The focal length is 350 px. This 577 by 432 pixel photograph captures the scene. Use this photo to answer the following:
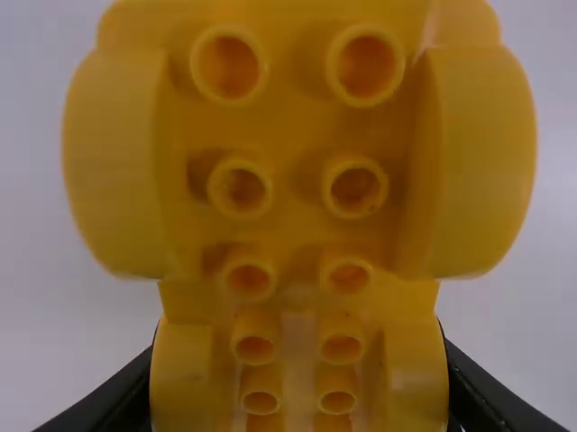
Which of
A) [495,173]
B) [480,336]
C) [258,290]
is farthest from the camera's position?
[480,336]

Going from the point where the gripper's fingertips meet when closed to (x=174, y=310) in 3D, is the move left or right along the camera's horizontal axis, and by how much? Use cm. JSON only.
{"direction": "left", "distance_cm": 2.5}

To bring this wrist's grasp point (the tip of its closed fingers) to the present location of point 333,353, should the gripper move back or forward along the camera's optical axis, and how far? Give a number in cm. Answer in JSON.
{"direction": "back", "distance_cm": 2.0}

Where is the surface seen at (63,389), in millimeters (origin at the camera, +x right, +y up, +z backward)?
(-100, -73, -149)

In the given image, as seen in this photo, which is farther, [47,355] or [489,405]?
[47,355]

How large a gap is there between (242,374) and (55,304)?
0.11 meters

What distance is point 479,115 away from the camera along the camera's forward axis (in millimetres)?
48

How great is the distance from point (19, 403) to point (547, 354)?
0.766ft

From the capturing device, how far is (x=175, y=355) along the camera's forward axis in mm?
70

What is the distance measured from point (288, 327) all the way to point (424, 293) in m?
0.03

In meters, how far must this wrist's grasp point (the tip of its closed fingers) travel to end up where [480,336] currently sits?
0.10

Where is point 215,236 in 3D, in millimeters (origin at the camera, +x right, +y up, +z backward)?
(-15, -3, -65)

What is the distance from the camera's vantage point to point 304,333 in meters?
0.08

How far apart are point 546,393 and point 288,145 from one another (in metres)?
0.18

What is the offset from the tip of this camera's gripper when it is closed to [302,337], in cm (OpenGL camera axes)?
(0.1, 0.9, 1.7)

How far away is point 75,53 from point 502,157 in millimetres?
121

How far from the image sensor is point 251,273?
69 mm

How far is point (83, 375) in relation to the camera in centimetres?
14.7

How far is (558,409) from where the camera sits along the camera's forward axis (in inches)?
6.57

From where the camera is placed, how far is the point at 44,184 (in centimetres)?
12.0

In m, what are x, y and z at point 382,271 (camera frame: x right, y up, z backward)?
(0.017, -0.010, -0.070)

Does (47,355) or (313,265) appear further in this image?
(47,355)

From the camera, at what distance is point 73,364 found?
14.5 centimetres

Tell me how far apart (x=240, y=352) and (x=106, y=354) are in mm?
100

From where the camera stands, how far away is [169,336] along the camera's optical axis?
0.237 feet

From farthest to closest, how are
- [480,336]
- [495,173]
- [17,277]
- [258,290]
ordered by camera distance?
[480,336] → [17,277] → [258,290] → [495,173]
